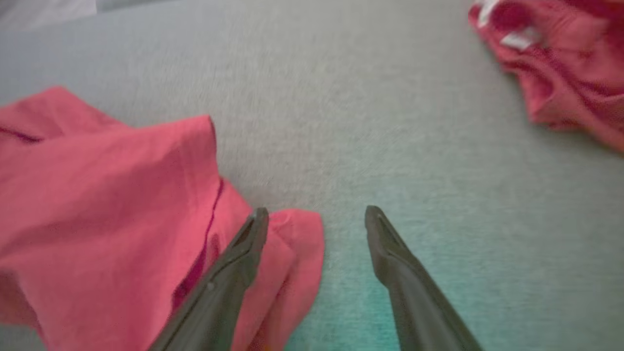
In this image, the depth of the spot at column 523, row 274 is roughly 4.6 in.
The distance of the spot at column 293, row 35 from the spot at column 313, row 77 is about 2.4 in.
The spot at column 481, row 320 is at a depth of 4.3 in.
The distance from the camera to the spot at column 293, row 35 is 8.1 in.
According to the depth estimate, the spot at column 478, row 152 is 5.7 in from the camera.
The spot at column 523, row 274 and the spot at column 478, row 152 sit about 2.8 in from each other.
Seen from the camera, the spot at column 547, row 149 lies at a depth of 5.6 in.
